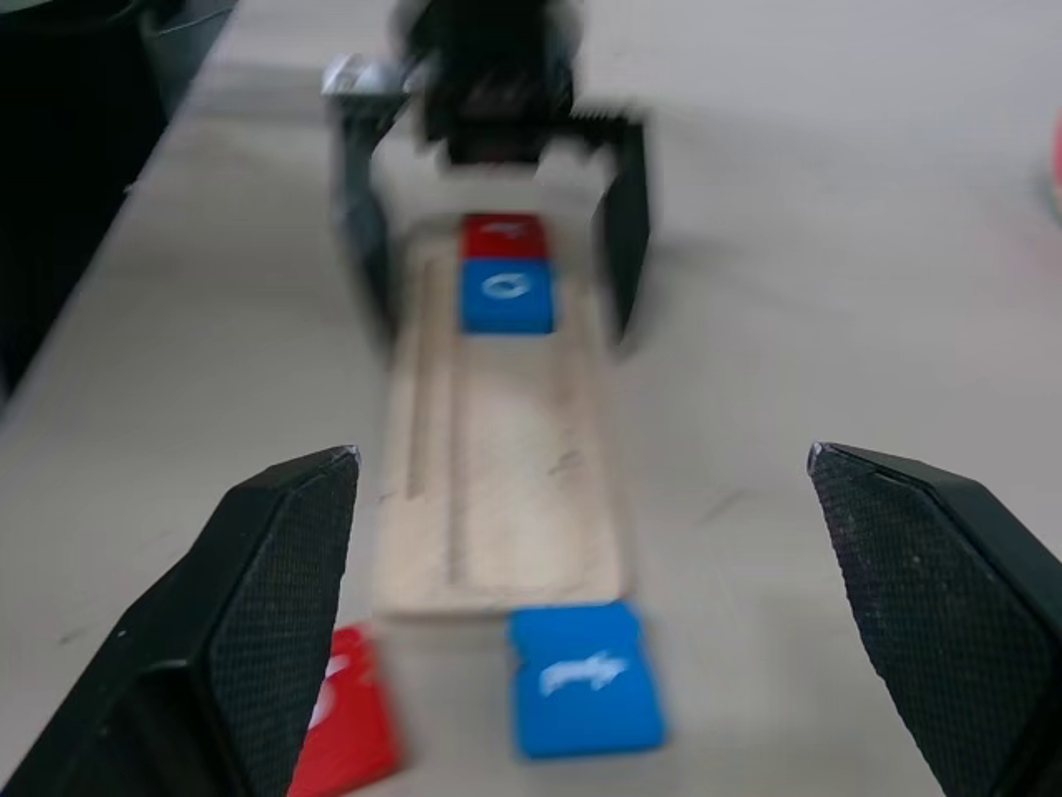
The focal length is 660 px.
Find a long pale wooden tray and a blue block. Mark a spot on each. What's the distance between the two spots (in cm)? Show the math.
Long pale wooden tray: pixel (500, 513), depth ≈ 17.1 cm
Blue block: pixel (506, 294), depth ≈ 21.9 cm
Gap in the image plane ≈ 6.5 cm
Depth gap = 21.9 - 17.1 = 4.8 cm
Straight-line distance = √(gap in the image plane² + depth gap²) = √(6.5² + 4.8²) = 8.1 cm
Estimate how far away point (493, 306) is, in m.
0.214
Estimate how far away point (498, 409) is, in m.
0.195
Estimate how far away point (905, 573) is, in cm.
7.7
